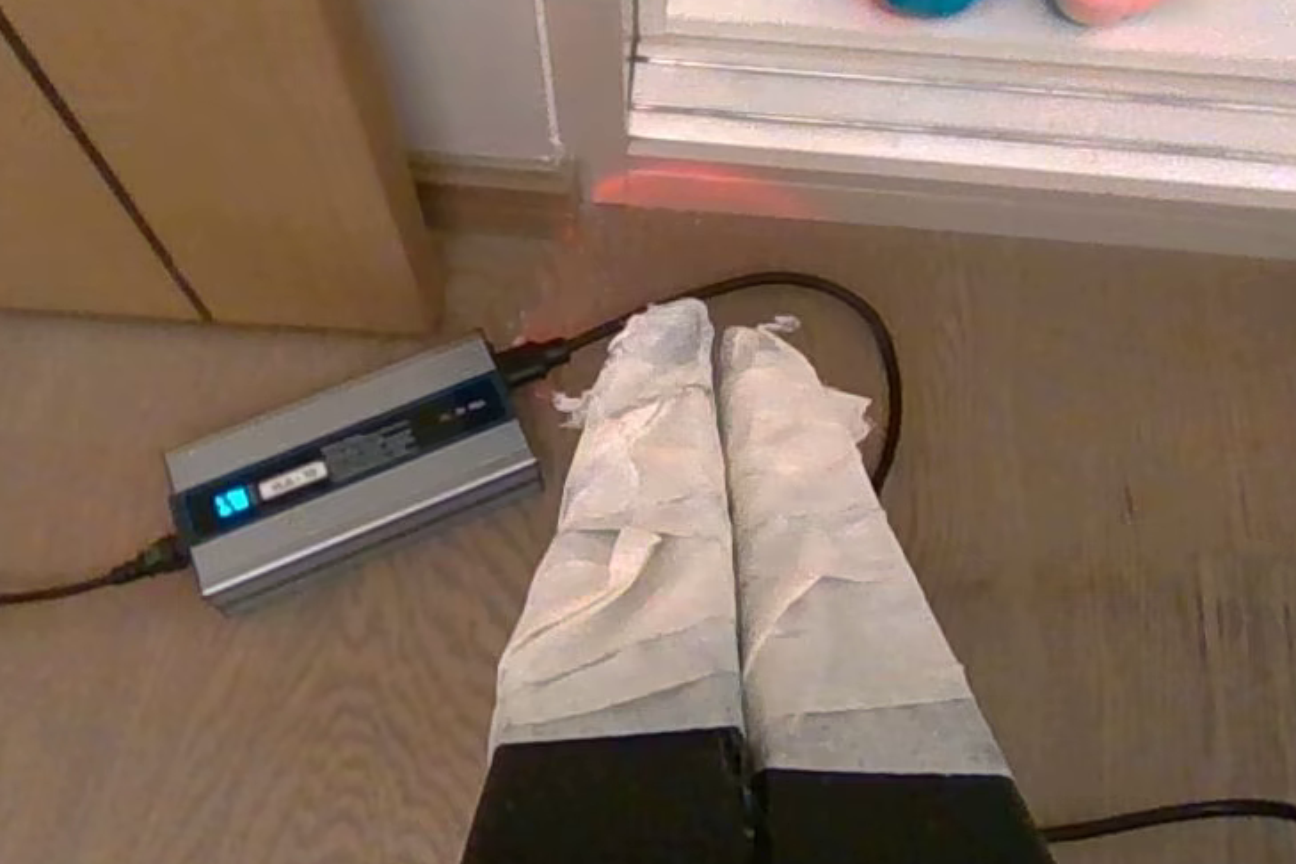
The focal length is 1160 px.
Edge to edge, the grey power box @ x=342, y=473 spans 107 millimetres.
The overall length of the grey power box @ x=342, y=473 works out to 217 millimetres.
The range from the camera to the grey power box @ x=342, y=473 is 726 millimetres.
